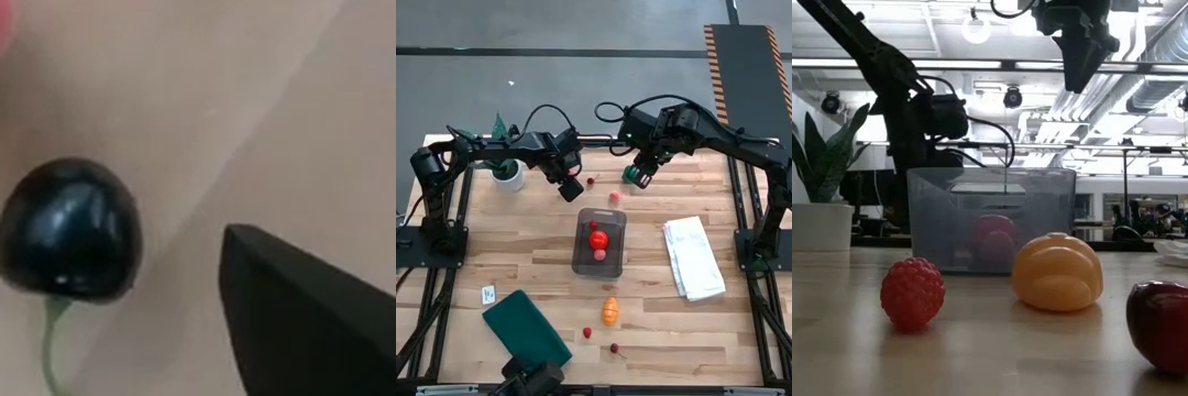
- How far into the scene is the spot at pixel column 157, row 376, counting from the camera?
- 15 cm.
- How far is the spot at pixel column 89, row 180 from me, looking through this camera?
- 12 cm.
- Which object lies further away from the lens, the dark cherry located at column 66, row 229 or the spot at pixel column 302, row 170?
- The spot at pixel column 302, row 170.
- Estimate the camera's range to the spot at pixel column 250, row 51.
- 14 cm.
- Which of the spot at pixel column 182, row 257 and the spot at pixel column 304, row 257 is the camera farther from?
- The spot at pixel column 182, row 257.
